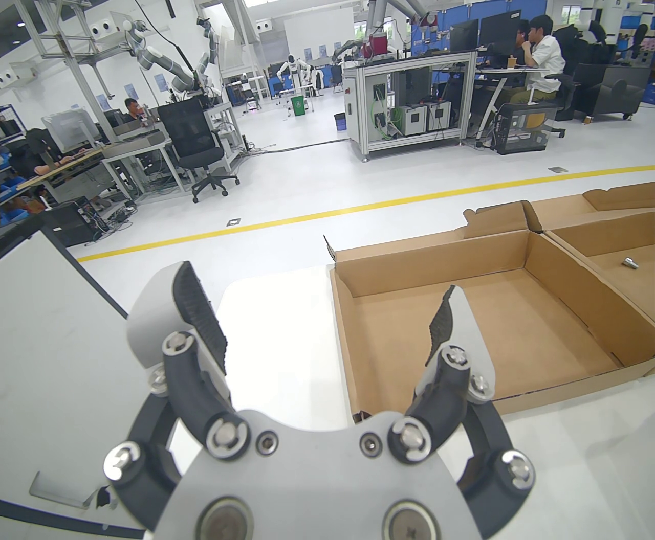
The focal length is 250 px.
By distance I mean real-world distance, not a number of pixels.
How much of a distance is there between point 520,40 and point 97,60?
5546 millimetres

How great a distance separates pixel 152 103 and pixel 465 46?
4.661m

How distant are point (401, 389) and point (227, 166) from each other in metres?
3.887

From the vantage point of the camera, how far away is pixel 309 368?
341mm

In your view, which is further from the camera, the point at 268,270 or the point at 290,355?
the point at 268,270

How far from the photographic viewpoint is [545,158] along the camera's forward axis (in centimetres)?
231.6

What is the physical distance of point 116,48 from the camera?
3.124 metres

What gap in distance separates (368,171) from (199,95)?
7.807ft

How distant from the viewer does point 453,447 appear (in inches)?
9.12

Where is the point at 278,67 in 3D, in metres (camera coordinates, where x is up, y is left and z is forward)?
(4.873, 0.965, 5.561)

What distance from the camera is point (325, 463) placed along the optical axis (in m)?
0.055

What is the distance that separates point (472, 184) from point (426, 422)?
8.659ft

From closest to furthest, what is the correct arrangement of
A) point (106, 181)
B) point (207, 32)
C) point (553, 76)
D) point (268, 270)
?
point (268, 270) < point (553, 76) < point (106, 181) < point (207, 32)

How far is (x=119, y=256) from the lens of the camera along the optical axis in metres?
2.258

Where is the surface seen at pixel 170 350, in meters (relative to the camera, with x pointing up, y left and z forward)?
(-0.025, 0.048, 0.077)

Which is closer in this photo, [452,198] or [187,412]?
[187,412]

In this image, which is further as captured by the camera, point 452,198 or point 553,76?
point 553,76

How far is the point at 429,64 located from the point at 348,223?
2075 millimetres

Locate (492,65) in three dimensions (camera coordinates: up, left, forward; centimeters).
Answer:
(240.7, -199.7, 260.1)

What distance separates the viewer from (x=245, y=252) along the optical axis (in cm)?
194.5

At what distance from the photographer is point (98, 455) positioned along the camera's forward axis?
15.68 inches

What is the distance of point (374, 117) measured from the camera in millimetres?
2842

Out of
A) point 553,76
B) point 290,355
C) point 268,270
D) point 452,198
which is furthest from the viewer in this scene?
point 553,76
